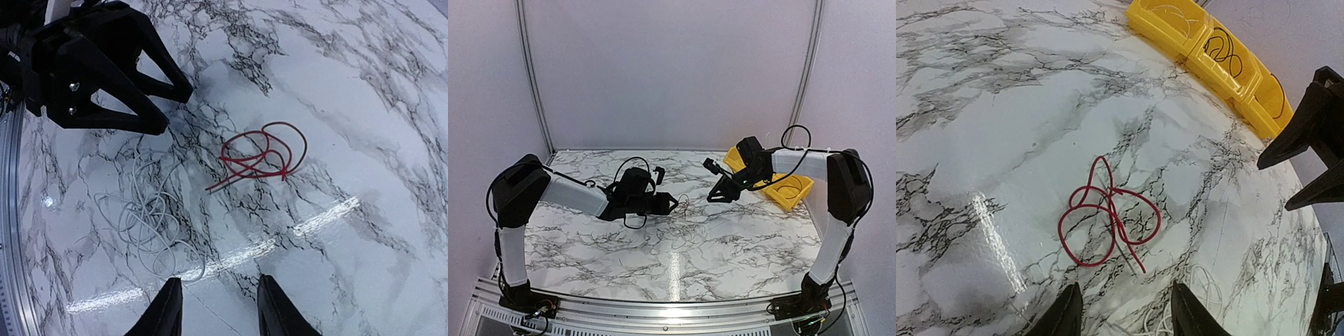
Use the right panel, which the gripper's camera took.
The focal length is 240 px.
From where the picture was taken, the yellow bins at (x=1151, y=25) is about 31 cm away.
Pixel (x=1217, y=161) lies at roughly 29 cm from the camera.
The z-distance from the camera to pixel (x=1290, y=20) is 39 cm.
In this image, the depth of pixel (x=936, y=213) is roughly 12 cm.
